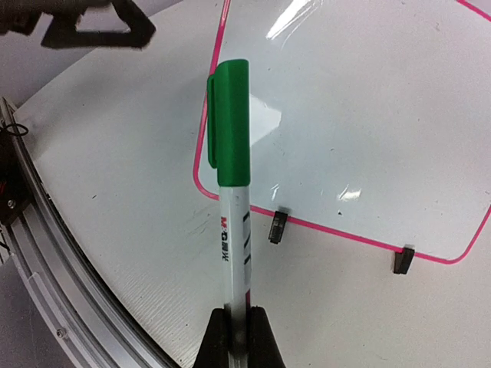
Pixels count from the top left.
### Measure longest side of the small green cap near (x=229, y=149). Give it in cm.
about 4.1 cm

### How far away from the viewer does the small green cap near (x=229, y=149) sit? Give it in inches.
about 3.2 in

